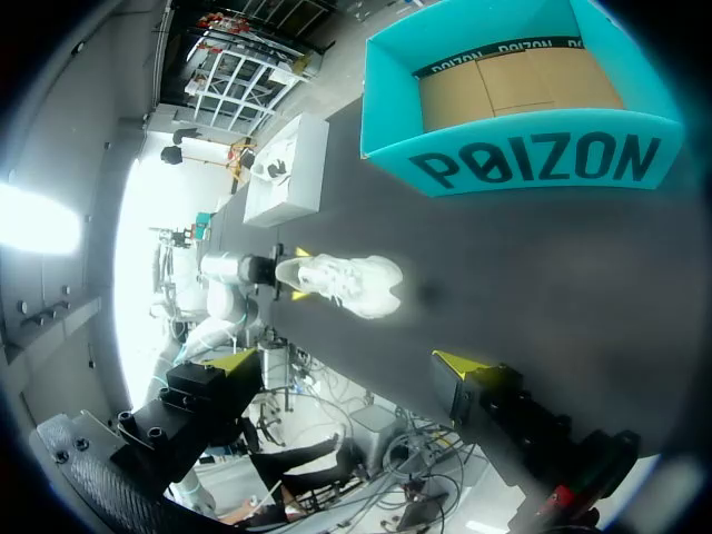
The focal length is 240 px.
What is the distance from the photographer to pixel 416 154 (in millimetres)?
229

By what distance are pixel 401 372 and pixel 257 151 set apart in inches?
185.06

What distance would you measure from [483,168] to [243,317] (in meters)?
0.699

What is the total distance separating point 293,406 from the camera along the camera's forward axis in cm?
220.1

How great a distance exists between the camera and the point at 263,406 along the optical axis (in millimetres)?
2756

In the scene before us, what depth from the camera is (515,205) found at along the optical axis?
0.252 metres

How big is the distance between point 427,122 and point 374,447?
51.54 inches

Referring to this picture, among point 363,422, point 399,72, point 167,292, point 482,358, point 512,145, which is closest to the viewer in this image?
point 512,145

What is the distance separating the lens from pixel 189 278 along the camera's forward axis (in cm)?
379.9

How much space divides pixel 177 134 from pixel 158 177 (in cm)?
97.9

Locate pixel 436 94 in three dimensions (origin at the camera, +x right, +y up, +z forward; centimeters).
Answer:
(16.6, 33.1, 32.8)

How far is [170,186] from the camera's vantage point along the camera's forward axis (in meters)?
3.438

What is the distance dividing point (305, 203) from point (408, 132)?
33.2 cm

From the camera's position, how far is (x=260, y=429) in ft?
9.206

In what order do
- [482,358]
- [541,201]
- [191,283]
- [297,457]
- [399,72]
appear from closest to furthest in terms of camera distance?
[541,201]
[482,358]
[399,72]
[297,457]
[191,283]

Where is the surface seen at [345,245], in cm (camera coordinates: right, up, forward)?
(-0.7, 5.4, 51.6)

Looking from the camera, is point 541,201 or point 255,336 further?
point 255,336

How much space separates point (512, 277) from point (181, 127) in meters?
5.724

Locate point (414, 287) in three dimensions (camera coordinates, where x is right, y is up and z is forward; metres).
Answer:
(0.109, -0.029, 0.378)

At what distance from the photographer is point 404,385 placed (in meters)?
0.374

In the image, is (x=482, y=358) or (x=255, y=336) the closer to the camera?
(x=482, y=358)

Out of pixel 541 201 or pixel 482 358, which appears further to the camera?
pixel 482 358

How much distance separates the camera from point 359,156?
497 mm
